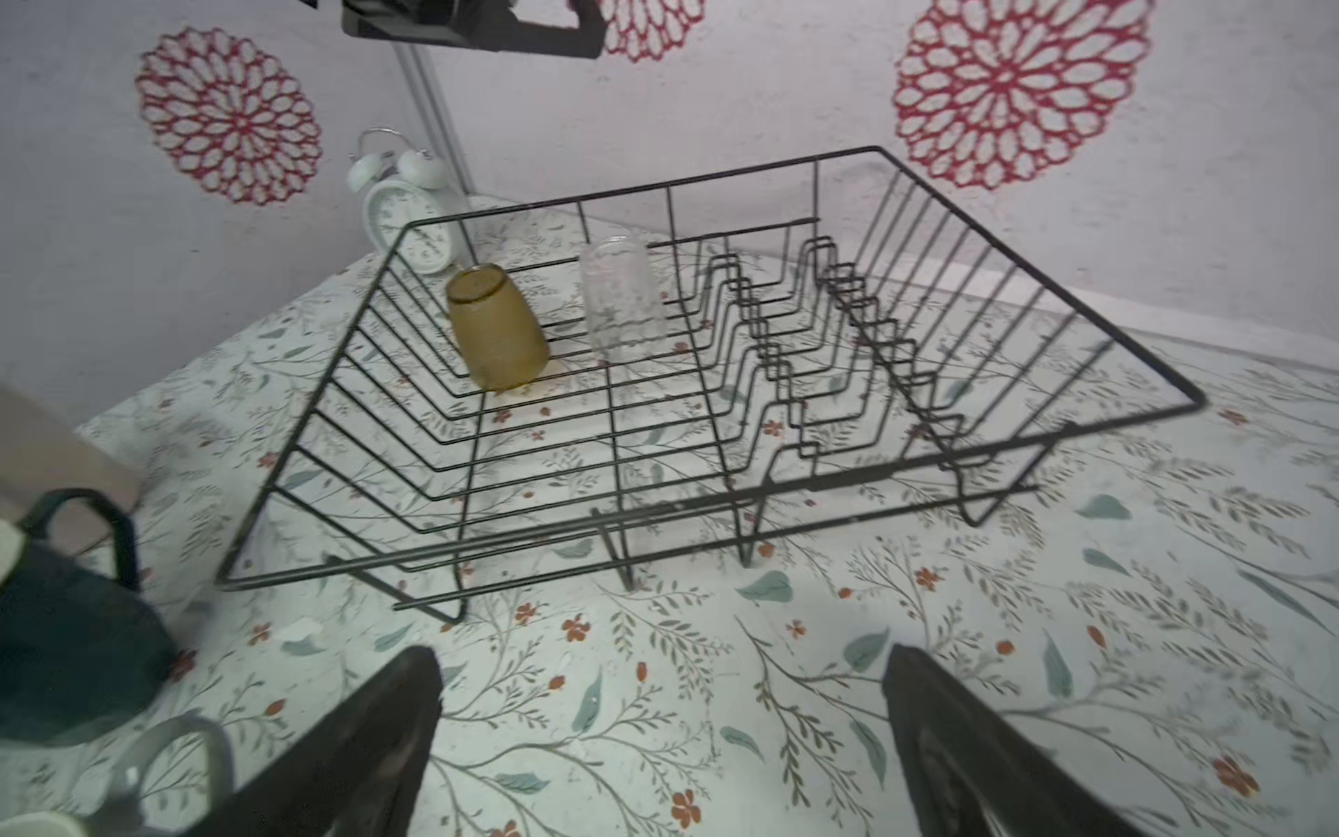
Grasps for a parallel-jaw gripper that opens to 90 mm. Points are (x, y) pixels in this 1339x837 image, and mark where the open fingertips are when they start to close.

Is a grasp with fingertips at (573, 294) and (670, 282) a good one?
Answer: Yes

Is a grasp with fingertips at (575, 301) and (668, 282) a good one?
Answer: Yes

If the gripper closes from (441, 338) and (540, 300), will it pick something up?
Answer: Yes

